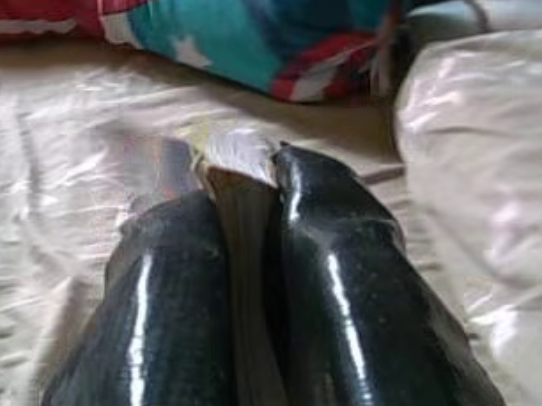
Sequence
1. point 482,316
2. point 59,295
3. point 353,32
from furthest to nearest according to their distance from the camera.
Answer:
point 353,32 → point 59,295 → point 482,316

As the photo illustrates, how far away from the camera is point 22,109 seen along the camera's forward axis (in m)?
0.909

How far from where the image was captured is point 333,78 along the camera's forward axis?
0.802m

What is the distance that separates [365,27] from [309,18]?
0.065 meters

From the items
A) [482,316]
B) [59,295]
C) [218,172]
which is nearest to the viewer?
[218,172]

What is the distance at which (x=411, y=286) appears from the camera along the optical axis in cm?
6.9

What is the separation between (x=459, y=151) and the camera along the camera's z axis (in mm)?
617

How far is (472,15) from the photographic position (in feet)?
2.836

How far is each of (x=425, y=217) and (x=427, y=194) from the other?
22mm

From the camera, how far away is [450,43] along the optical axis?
0.730 metres

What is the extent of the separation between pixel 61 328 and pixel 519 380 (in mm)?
362

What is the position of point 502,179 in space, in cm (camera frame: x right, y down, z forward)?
(17.8, -1.8, 56.5)

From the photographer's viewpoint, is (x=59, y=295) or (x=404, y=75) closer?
(x=59, y=295)

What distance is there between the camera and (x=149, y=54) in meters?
0.984

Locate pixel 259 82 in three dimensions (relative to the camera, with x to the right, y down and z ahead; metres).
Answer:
(-0.016, -0.142, 0.833)

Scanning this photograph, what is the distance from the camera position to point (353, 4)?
0.758m

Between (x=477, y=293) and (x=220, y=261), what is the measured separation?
51.5cm

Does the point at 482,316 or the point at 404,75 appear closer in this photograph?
the point at 482,316

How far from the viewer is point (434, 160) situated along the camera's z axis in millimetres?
647

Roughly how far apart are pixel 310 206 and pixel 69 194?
28.64 inches

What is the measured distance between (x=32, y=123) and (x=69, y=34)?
0.730 ft

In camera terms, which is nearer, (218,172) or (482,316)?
(218,172)

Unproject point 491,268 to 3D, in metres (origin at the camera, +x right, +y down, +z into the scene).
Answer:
(0.162, 0.049, 0.540)
